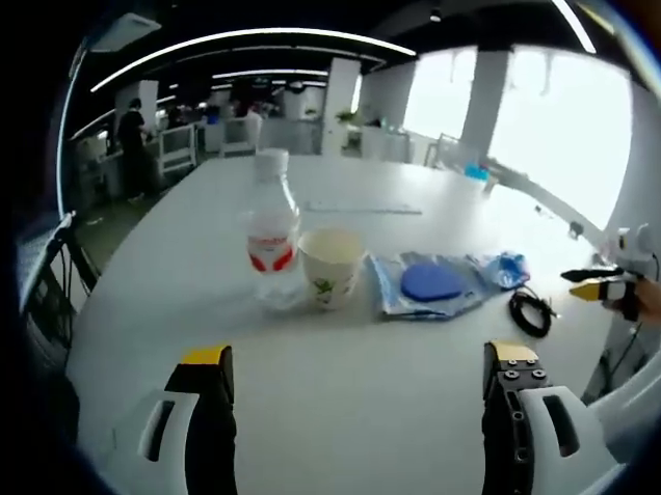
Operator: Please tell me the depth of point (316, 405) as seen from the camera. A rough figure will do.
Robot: 165 millimetres
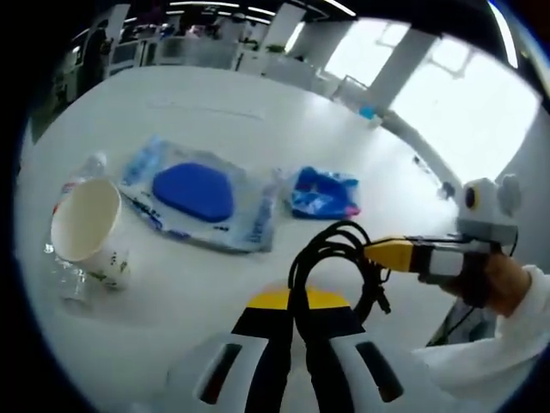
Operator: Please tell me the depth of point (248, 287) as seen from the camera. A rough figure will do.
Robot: 165 millimetres
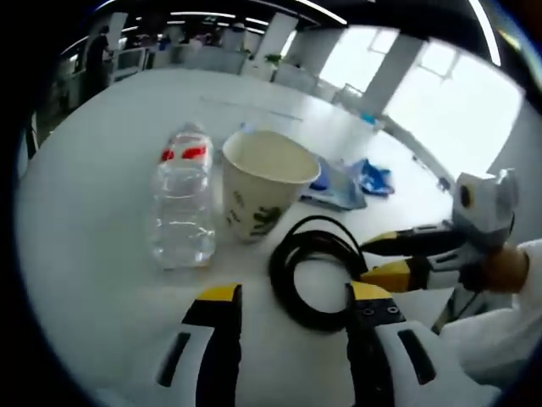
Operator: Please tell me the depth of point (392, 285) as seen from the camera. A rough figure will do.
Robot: 126 millimetres
